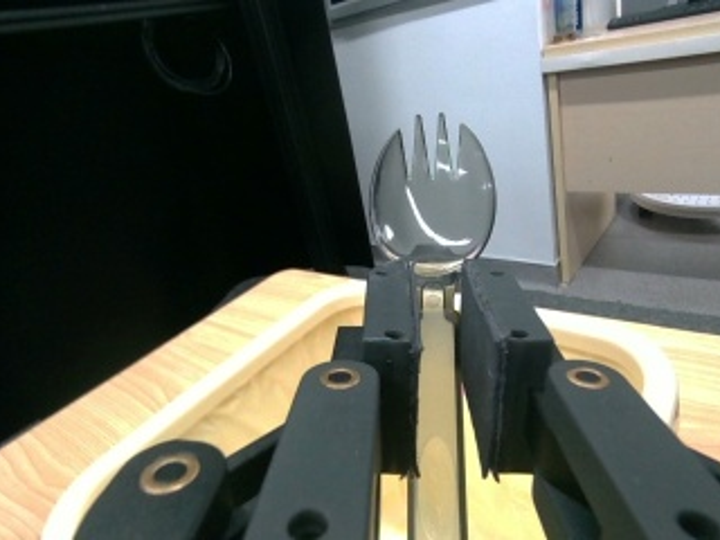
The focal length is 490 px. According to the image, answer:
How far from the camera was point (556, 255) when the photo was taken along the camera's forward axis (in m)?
1.536

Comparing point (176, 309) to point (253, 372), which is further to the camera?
point (176, 309)

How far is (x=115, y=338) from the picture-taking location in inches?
54.42

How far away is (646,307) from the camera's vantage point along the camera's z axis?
1354 mm

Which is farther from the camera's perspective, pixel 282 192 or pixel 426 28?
pixel 282 192

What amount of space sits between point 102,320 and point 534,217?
1289mm

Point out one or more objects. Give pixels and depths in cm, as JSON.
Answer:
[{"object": "metal spork", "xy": [433, 205], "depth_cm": 13.6}, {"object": "cream plastic tub", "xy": [291, 338], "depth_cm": 22.5}]

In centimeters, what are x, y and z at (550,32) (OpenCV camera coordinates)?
(51.6, -64.4, 128.5)

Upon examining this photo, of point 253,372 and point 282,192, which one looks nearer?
point 253,372

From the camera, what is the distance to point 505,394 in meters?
0.075

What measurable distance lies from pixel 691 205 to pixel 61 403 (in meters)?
2.031

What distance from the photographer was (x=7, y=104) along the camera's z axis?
3.691ft

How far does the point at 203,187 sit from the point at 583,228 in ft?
4.081

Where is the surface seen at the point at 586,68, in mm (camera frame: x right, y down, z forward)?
(593, -528, 1235)

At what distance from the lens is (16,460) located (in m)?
0.439

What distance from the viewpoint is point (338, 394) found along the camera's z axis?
6.6cm

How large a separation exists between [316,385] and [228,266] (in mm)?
1610

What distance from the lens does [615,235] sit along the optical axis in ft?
5.866
